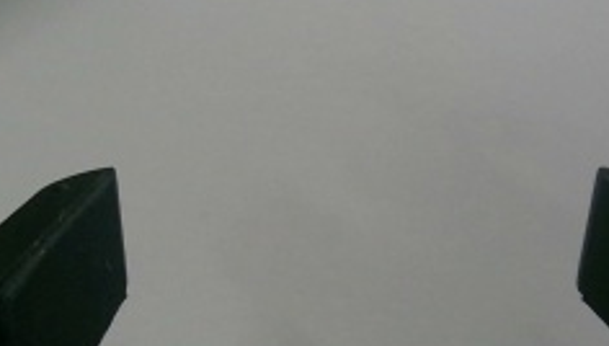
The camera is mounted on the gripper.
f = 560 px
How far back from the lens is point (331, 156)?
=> 0.238 metres
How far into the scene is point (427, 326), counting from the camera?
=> 0.193 metres
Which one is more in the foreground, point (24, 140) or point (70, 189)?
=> Point (70, 189)
